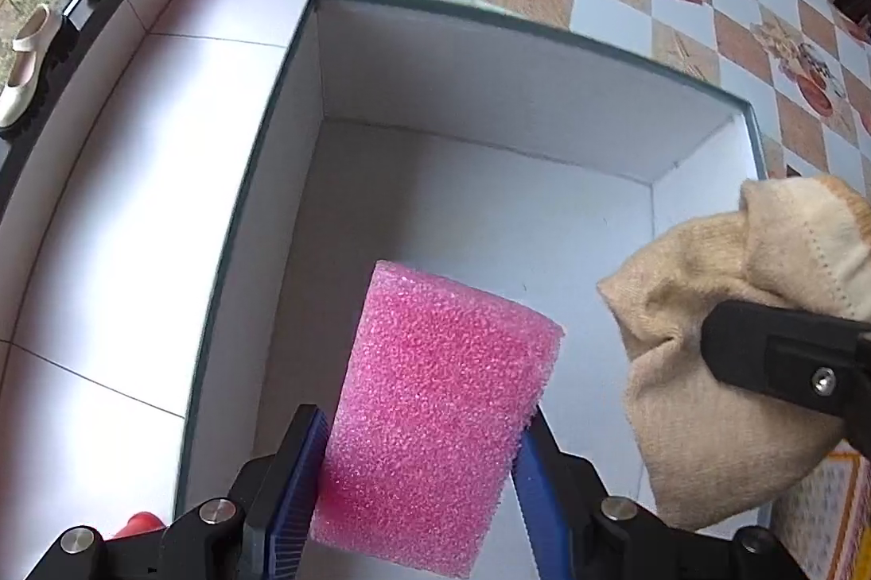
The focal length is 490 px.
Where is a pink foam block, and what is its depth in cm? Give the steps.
Position in the image: (452, 363)
Edges: (340, 397), (516, 450)
Apparent size = √((516 - 340)² + (450 - 397)²) = 184 px
Real size ≈ 4.0 cm
Depth = focal length × real size / apparent size = 490 × 4.0 / 184 = 10.7 cm
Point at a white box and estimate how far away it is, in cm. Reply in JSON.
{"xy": [505, 155], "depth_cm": 26.1}
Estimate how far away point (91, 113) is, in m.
0.795
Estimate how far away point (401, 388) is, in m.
0.102
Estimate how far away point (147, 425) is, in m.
0.720
